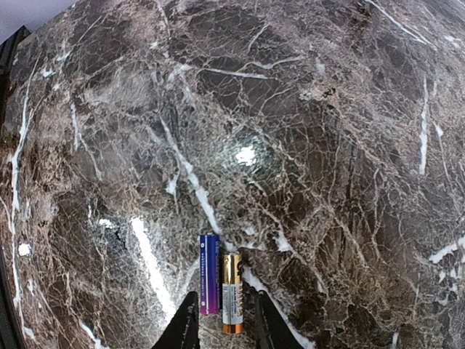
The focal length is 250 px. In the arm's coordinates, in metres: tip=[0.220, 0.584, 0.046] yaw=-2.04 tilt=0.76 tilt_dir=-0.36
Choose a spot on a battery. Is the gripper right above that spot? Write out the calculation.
Battery: pixel (233, 318)
Spot straight below the gripper: (232, 292)
Offset right in the picture: about 0.000 m
Offset up in the picture: about -0.013 m
Picture right, in the arm's axes = (cos(yaw), sin(yaw)) = (cos(-2.04), sin(-2.04)) = (-0.452, -0.892)
Picture up, in the arm's axes = (-sin(yaw), cos(yaw)) = (0.892, -0.452)
Move = offset right * picture right + offset up * picture up = 0.000 * (-0.452, -0.892) + (-0.013) * (0.892, -0.452) = (-0.012, 0.006) m
Goal = tip + move = (0.220, 0.584) + (-0.012, 0.006) = (0.208, 0.590) m
Length of the move = sqrt((-0.012)^2 + 0.006^2) = 0.013 m
Lined up (within 0.02 m)? 0.013 < 0.02, so yes
